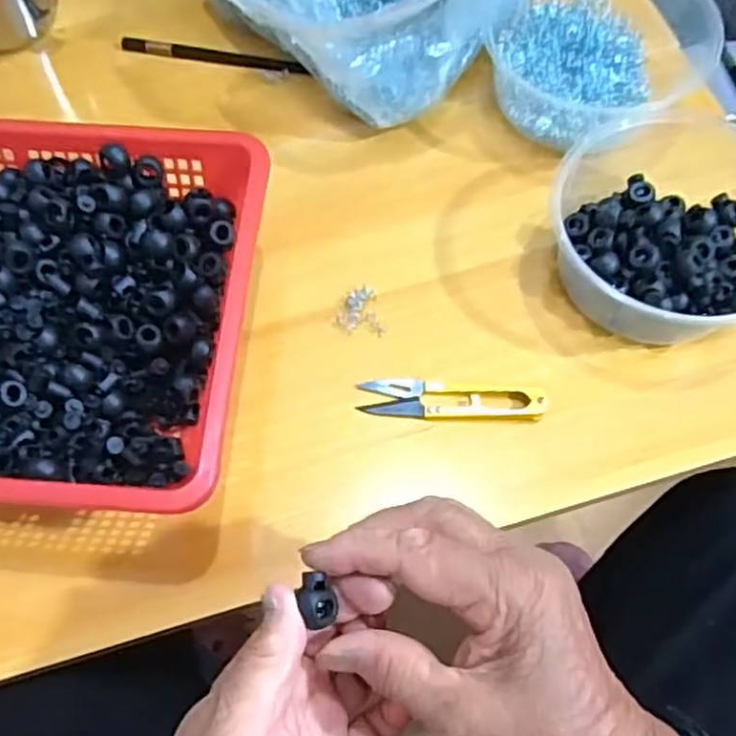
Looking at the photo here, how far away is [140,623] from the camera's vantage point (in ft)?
1.164

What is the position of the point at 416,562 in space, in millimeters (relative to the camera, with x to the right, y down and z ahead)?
(16, 71, 249)

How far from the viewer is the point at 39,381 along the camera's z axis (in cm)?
37.3

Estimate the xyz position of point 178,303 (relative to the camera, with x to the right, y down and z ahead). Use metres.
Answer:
(-0.108, -0.033, 0.399)

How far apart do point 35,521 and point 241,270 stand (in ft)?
0.598

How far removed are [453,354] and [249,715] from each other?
25.7 cm

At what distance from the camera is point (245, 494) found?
0.393 metres

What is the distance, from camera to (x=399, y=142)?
0.522 meters

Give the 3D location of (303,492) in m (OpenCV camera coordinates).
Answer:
(-0.039, 0.073, 0.397)

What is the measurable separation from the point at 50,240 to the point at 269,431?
0.160 meters

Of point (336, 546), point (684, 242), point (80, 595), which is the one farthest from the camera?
point (684, 242)

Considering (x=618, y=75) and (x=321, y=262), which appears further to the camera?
(x=618, y=75)

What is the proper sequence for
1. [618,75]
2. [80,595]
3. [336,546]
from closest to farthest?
[336,546] → [80,595] → [618,75]

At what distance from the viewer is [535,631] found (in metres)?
0.233

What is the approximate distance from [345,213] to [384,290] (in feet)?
0.217

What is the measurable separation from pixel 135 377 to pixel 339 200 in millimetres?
187

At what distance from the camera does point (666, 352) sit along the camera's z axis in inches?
17.65

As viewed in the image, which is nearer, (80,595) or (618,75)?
(80,595)

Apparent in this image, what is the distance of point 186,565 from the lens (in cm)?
37.1

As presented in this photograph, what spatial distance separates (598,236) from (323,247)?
0.168 metres

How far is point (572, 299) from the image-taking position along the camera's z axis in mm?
453

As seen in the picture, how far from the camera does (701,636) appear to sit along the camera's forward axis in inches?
15.25
